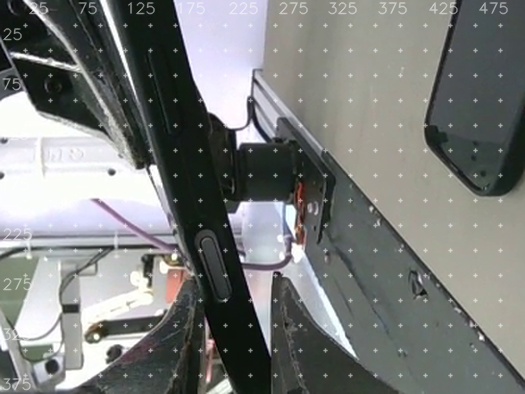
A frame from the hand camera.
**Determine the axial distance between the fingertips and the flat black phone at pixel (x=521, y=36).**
Approx. 115 millimetres

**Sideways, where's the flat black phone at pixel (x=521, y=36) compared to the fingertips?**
Right 113 millimetres

